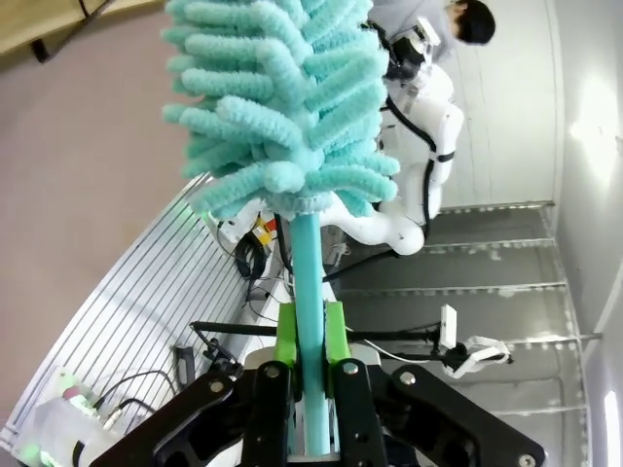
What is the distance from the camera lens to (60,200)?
0.492 meters

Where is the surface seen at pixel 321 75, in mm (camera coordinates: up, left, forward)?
(47, -3, 95)

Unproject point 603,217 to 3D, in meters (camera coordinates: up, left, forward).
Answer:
(0.169, -2.330, 2.157)

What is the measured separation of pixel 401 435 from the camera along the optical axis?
0.100 m

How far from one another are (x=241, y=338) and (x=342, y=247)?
3.047 metres

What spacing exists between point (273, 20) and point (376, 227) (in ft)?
3.226

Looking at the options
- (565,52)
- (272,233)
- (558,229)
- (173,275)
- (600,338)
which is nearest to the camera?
(173,275)

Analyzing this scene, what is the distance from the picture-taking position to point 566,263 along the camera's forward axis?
123.75 inches

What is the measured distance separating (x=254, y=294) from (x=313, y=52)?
117.3cm

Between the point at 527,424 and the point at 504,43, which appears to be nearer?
the point at 527,424

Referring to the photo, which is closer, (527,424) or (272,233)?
(272,233)

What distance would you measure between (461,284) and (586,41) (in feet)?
8.249

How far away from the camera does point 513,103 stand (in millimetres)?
2979

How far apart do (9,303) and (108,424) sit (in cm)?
35.3

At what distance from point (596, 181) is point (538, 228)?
1.229 metres

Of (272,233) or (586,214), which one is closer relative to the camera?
(272,233)

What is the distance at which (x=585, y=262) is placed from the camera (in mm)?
2571

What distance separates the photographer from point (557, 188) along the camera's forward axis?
10.972 feet

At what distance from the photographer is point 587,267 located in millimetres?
2517

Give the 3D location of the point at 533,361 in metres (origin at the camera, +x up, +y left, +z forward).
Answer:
(-1.036, -1.860, 2.449)

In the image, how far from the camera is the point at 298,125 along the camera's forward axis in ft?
0.318

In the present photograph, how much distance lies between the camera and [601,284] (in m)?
2.208

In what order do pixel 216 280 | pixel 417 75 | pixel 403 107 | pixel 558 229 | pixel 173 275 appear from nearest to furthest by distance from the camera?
1. pixel 417 75
2. pixel 403 107
3. pixel 173 275
4. pixel 216 280
5. pixel 558 229
